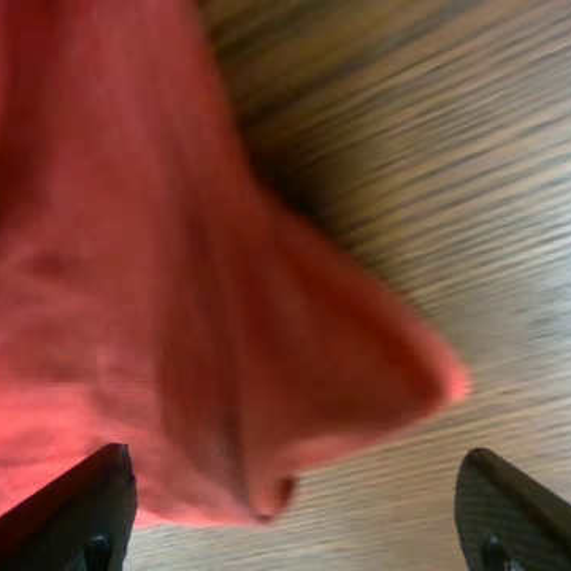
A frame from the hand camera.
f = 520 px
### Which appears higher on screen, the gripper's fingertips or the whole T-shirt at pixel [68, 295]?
the whole T-shirt at pixel [68, 295]

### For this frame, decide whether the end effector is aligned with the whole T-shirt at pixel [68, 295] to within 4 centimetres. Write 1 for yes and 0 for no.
0

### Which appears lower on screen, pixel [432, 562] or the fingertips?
pixel [432, 562]

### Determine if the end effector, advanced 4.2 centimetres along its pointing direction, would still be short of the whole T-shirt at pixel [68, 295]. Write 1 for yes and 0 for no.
0

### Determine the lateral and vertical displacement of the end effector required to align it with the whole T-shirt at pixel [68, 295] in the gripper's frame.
left 4.4 centimetres, up 2.7 centimetres

